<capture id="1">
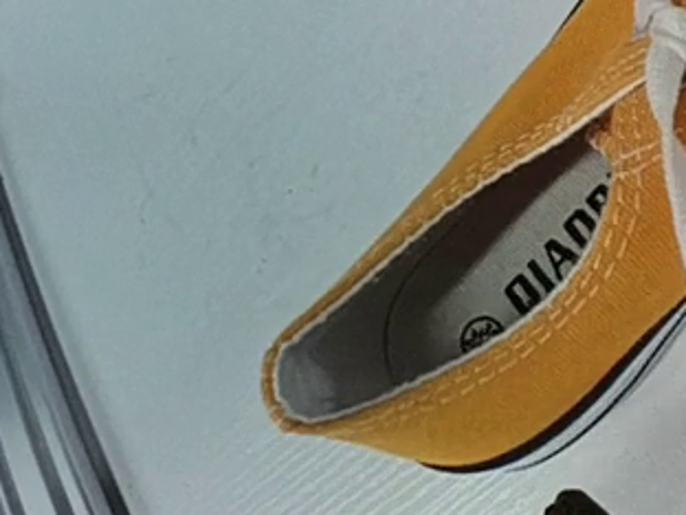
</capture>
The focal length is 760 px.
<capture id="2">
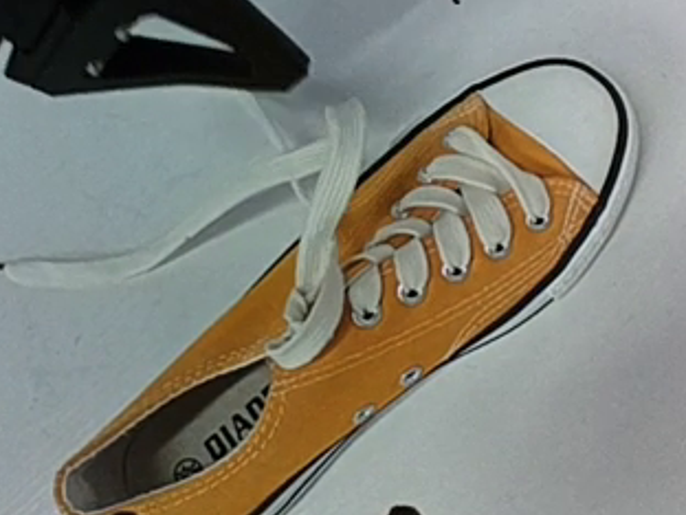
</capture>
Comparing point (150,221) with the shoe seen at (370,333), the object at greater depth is point (150,221).
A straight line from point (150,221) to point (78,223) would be 3.9 cm long.
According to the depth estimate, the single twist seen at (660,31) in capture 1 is 11.9 cm from the camera.
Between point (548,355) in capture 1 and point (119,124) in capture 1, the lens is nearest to point (548,355) in capture 1.
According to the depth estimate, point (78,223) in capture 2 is 34.6 cm from the camera.
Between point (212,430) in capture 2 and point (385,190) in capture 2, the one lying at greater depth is point (385,190) in capture 2.
